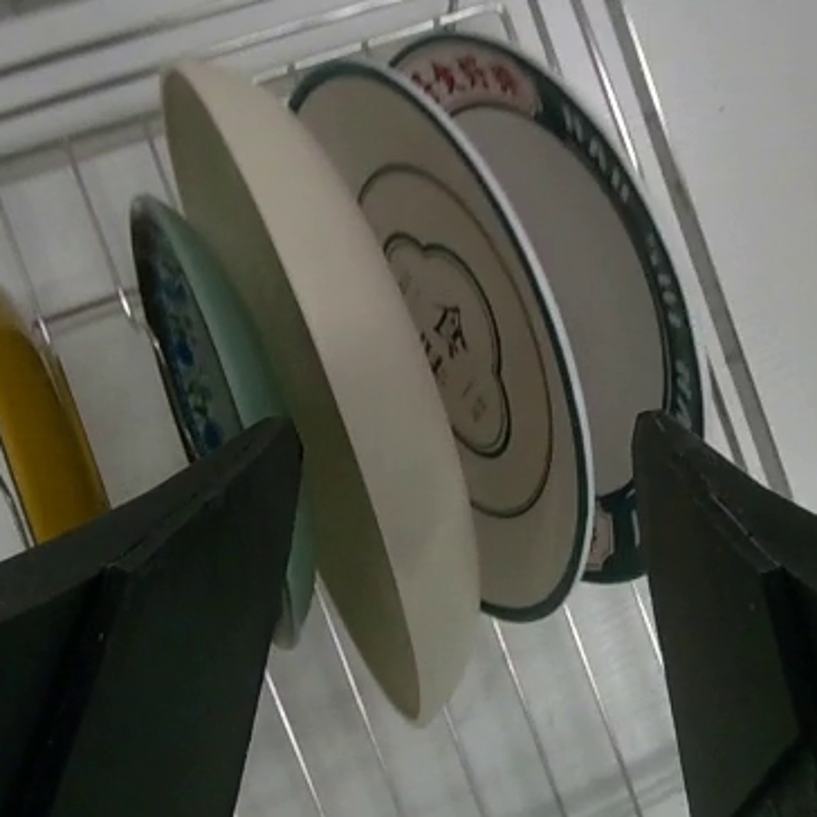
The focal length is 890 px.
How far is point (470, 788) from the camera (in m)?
0.38
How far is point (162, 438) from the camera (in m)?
0.36
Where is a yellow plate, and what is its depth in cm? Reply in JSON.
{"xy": [25, 382], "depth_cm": 22.6}
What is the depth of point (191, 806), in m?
0.10
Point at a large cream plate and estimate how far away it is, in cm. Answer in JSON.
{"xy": [270, 203], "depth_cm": 17.4}
